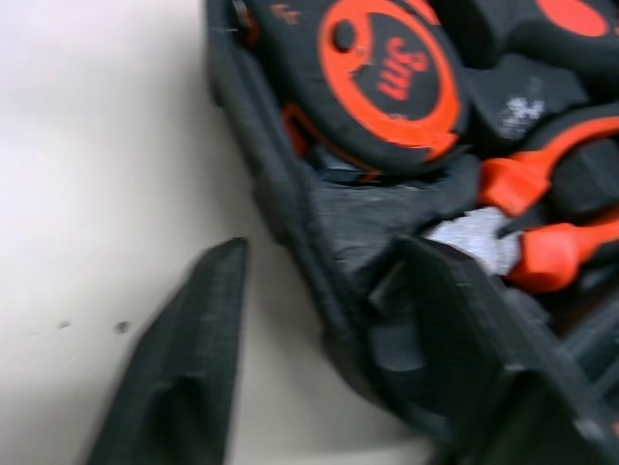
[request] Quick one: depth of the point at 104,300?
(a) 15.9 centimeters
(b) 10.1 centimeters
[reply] (b) 10.1 centimeters
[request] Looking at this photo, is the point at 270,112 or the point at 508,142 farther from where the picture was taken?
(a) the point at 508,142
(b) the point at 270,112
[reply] (a) the point at 508,142
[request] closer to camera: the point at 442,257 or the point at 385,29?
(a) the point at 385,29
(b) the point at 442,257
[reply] (b) the point at 442,257
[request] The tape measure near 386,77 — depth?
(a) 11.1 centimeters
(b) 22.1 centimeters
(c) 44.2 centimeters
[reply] (a) 11.1 centimeters
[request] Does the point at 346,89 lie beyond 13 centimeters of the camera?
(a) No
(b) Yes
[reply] (a) No
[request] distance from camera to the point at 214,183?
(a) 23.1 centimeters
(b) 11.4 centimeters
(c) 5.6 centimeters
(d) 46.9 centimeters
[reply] (b) 11.4 centimeters
